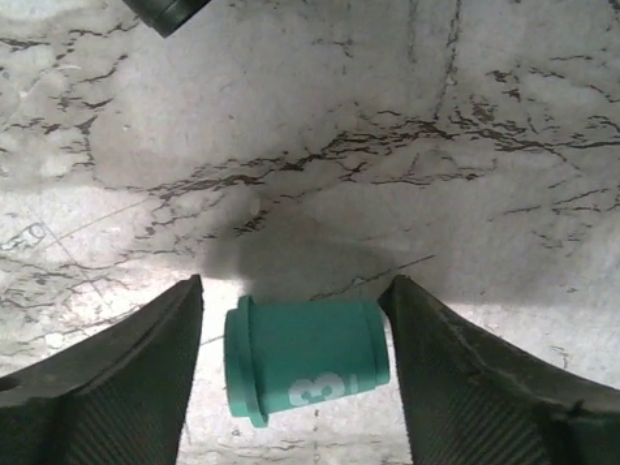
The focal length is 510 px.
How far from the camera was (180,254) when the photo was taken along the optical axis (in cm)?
15.8

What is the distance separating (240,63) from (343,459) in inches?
5.35

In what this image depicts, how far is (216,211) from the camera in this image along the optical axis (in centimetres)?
15.2

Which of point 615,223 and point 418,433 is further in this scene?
point 615,223

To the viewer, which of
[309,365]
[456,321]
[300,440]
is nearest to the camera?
[456,321]

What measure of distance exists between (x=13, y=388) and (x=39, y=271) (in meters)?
0.108

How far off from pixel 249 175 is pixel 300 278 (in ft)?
0.114

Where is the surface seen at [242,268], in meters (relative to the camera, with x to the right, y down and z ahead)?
(-0.021, 0.011, 0.157)

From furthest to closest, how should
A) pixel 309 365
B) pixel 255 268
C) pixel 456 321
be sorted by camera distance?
pixel 255 268 > pixel 309 365 > pixel 456 321

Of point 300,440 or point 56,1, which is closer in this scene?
point 56,1

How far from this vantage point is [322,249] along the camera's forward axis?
15.2 cm

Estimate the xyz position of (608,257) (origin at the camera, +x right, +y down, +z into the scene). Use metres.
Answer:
(0.083, 0.007, 0.142)

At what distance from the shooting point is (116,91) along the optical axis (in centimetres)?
14.2

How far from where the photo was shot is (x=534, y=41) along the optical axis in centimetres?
12.5

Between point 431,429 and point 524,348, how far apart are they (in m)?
0.067

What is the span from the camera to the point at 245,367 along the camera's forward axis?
12.6cm

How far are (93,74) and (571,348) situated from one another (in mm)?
160

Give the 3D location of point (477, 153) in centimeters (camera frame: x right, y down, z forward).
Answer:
(4.5, -2.1, 13.7)

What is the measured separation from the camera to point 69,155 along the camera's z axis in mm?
151

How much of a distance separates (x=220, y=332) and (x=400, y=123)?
0.087 m

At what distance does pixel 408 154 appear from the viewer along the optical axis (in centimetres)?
13.9

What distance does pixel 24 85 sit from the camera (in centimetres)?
14.5

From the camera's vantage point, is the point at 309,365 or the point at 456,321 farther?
the point at 309,365
